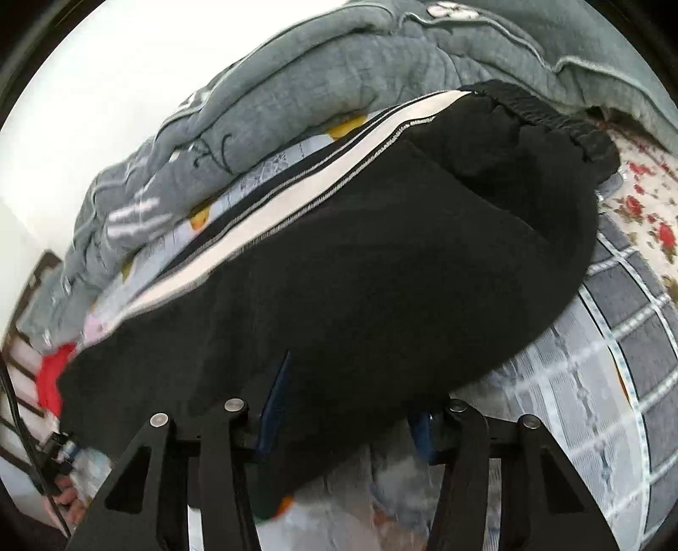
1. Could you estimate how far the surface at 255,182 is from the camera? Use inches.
12.4 in.
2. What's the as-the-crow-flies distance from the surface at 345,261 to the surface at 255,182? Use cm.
24.6 cm.
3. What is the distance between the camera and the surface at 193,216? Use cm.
34.4 cm.
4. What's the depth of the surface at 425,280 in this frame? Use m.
0.116 m.
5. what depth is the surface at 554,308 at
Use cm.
8.5 cm.
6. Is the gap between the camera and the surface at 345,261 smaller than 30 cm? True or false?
True.
